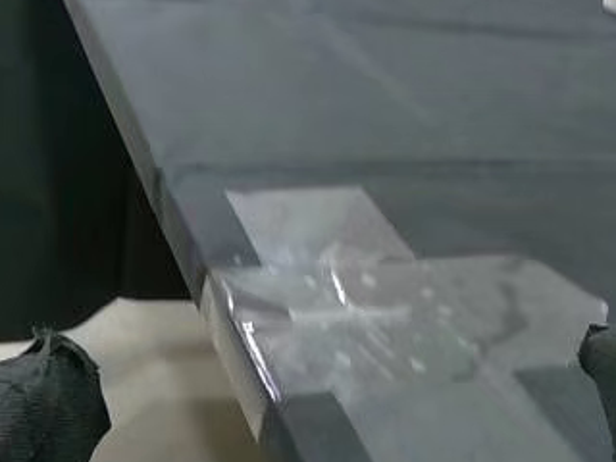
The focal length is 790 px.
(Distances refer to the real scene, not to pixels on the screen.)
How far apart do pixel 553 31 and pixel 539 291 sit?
348 millimetres

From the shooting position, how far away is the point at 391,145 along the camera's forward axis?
0.35 m

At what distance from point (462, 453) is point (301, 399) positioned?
4.4cm

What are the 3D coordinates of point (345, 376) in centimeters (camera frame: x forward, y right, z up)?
(21.9, 1.1, -4.1)

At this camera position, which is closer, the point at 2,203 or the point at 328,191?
the point at 328,191

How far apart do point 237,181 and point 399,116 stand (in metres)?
0.11

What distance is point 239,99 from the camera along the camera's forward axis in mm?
368

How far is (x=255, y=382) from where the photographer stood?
215mm

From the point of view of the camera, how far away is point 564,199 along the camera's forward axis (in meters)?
0.34

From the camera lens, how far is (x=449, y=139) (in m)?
0.37

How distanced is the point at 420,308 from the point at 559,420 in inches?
2.24

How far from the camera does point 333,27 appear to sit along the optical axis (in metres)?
0.47

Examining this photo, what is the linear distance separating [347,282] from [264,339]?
43 millimetres

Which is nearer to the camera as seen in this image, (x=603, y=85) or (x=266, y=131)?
(x=266, y=131)

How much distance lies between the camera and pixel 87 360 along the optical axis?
98mm

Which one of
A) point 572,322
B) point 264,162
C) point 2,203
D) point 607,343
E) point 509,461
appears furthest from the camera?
point 2,203

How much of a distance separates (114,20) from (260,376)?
0.28m

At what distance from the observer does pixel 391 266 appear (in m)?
0.27

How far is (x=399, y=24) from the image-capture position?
1.659 ft

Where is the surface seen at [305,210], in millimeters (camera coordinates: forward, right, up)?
(293, -1, 7)

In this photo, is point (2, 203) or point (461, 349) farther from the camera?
point (2, 203)

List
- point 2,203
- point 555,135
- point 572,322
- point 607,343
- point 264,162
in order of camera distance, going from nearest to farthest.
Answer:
point 607,343 < point 572,322 < point 264,162 < point 555,135 < point 2,203

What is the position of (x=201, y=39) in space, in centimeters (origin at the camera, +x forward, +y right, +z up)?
(42.5, -5.6, 10.0)
